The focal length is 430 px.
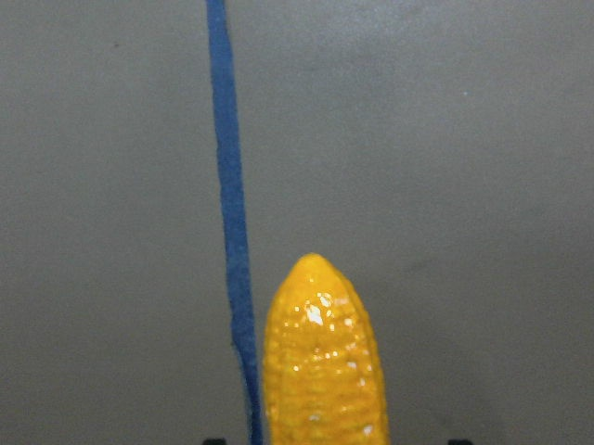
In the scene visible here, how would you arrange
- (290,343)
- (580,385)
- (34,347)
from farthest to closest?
(34,347) > (580,385) > (290,343)

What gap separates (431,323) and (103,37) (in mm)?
180

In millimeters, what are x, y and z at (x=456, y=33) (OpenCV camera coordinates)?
(62, -74, 169)

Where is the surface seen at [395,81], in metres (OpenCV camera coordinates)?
(0.039, -0.056, 0.171)

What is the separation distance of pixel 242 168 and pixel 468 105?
9.2 cm

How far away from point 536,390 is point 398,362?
0.052m

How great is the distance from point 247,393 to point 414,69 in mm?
144

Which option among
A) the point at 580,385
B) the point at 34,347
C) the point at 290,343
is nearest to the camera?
the point at 290,343

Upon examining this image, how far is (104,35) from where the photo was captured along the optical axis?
184 mm

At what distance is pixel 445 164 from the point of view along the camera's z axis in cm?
16.7

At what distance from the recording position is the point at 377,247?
16.8 cm

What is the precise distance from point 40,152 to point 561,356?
0.739 ft

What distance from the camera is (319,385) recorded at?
129 millimetres

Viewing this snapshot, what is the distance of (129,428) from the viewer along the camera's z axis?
0.173 meters

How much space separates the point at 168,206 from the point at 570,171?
0.519ft

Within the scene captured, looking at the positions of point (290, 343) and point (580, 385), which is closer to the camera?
point (290, 343)

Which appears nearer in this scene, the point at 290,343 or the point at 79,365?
the point at 290,343

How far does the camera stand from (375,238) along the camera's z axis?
0.552 feet

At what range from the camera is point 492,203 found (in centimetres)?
16.5

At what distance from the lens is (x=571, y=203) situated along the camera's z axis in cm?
16.2

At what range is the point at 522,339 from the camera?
0.528 feet

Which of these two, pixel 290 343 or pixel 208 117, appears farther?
pixel 208 117

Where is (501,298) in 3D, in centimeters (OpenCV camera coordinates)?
(7.7, 3.0, 16.3)
